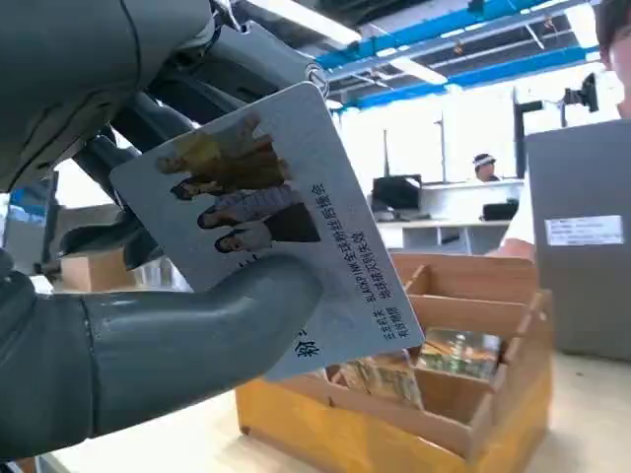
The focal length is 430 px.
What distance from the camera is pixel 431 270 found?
40.8 centimetres

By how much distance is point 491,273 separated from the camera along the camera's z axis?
375mm

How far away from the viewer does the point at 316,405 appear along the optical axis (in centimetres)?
31.4

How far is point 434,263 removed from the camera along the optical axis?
40.7cm
